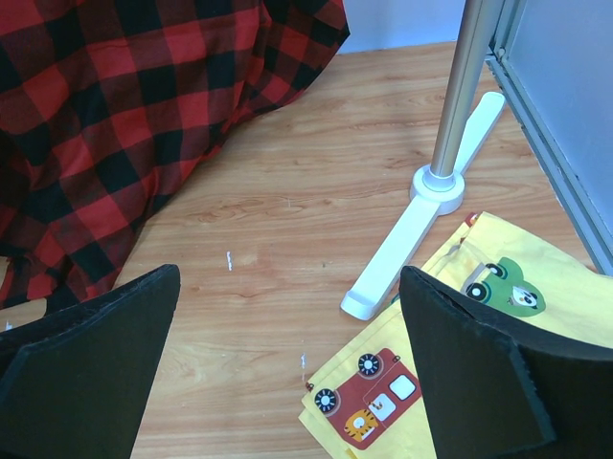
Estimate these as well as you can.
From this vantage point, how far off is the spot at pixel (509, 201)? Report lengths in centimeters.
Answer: Its depth is about 42.4 centimeters.
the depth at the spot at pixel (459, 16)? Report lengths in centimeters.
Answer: The depth is 61.9 centimeters.
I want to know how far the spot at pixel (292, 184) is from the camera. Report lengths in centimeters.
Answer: Depth: 48.1 centimeters.
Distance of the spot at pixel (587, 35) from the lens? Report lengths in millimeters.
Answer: Maybe 439 millimeters.
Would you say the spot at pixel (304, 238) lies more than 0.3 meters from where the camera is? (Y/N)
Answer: Y
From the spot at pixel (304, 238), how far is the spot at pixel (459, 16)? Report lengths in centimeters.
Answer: Around 48.9 centimeters.
